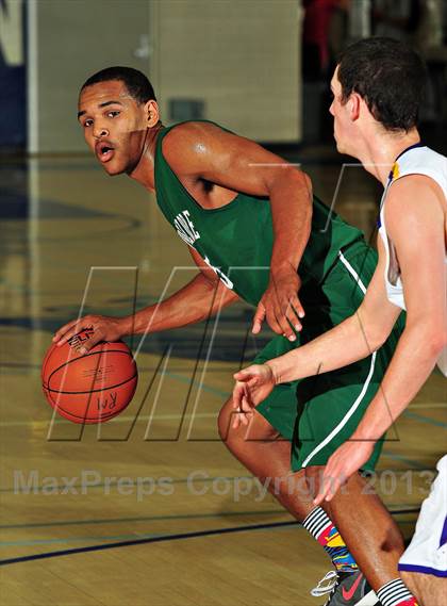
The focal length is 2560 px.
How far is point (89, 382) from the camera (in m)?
7.053
